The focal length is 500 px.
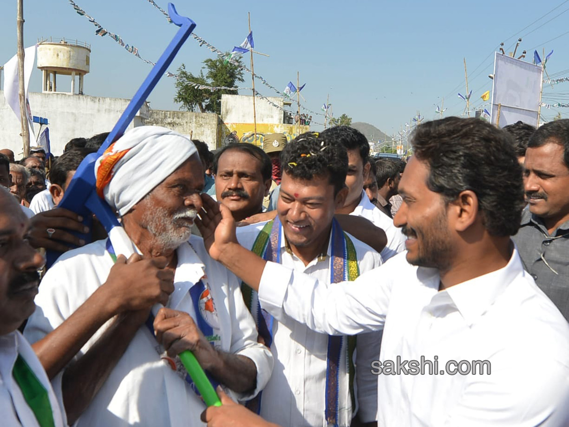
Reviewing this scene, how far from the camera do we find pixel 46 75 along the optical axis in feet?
106

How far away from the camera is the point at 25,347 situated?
1479mm

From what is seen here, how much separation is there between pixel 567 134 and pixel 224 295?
243cm

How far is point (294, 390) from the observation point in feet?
7.84

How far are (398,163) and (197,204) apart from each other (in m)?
8.34

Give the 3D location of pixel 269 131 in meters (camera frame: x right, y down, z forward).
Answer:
(-1.01, -5.54, 33.66)

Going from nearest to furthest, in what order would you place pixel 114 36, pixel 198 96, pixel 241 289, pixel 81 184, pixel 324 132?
pixel 81 184 → pixel 241 289 → pixel 324 132 → pixel 114 36 → pixel 198 96

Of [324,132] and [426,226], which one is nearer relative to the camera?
[426,226]

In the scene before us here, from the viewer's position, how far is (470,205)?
1.78 metres

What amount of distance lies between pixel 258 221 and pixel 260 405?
122cm

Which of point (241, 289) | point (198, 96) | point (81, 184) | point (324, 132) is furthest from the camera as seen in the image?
point (198, 96)

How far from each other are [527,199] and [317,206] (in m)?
1.65

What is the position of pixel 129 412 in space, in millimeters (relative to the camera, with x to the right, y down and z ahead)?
(-576, 738, 1847)

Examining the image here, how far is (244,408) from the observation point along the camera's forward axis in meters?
1.80

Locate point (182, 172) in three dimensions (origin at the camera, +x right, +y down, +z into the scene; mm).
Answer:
(-452, -181, 2197)

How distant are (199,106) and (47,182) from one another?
137 ft

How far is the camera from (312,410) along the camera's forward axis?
7.82 feet

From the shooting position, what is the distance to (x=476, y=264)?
71.6 inches

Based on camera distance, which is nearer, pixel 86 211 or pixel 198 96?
pixel 86 211

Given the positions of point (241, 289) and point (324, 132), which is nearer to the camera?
point (241, 289)

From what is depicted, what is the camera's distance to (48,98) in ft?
91.2

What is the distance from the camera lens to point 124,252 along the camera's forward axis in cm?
206

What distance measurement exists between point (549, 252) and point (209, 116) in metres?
29.0
